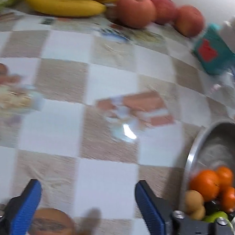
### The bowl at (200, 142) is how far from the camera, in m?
0.171 m from the camera.

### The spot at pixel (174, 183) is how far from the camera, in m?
0.178 m from the camera.

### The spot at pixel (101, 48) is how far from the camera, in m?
0.221 m from the camera.

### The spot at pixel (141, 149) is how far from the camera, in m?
0.181 m from the camera.

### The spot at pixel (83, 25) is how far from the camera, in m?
0.234 m from the camera.

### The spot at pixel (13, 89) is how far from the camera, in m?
0.163 m from the camera.

